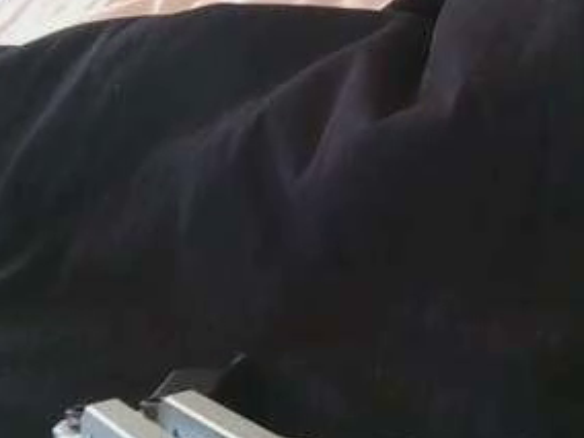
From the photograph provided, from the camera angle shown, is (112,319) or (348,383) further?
(112,319)

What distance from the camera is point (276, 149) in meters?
0.235

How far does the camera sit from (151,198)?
0.278 metres

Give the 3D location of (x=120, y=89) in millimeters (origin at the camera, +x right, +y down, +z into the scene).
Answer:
(-65, -50, 318)

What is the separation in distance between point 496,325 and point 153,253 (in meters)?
0.127

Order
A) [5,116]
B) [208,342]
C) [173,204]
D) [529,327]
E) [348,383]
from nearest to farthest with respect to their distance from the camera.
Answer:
[529,327] < [348,383] < [208,342] < [173,204] < [5,116]

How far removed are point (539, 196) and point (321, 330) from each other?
0.212ft

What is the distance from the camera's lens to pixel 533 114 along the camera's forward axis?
0.571 ft

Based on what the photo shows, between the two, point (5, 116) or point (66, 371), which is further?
point (5, 116)

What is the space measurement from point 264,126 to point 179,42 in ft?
0.276

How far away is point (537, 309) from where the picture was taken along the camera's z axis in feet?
0.542

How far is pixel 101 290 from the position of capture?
26.9cm

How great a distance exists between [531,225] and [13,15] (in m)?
0.579

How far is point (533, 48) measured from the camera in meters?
0.181

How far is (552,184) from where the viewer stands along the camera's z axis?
6.65 inches

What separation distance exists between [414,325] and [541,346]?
1.29 inches

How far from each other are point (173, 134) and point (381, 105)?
102 millimetres

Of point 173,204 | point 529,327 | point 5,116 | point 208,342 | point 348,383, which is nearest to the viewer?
point 529,327

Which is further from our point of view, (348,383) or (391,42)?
(391,42)

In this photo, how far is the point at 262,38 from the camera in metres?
0.292

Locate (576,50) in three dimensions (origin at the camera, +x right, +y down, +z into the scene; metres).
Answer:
(0.064, -0.038, 0.173)

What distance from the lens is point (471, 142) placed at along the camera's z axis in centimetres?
18.1

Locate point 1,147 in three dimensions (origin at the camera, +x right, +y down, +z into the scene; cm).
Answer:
(-12.0, -3.0, 35.3)
